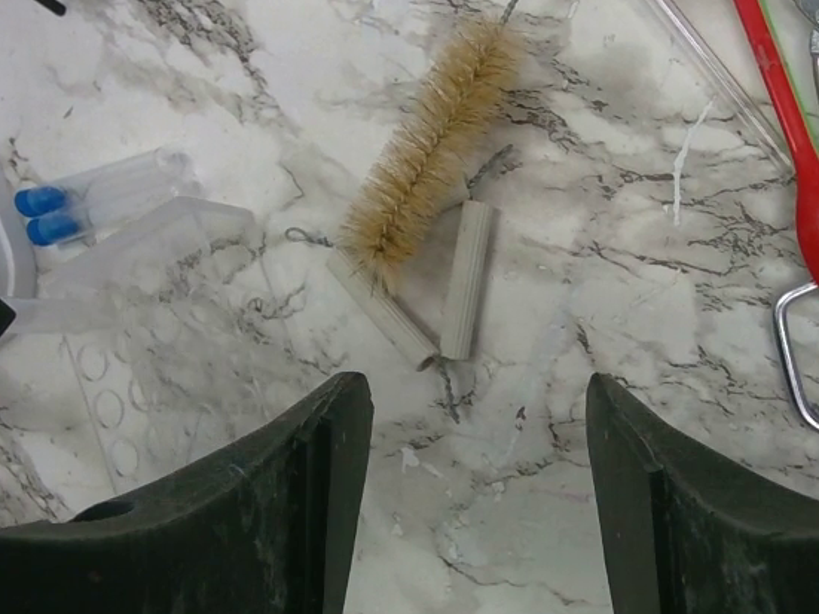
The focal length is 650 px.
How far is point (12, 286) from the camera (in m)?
0.282
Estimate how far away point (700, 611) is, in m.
0.063
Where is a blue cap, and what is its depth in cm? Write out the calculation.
Position in the image: (37, 199)
Endpoints: (15, 205), (65, 197)
Size in pixels = √((65 − 15)² + (205 − 197)²) = 51 px
Actual size ≈ 2.0 cm
Depth = focal length × actual size ÷ size in pixels = 650 × 2.0 ÷ 51 = 25.5 cm
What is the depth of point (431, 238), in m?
0.232
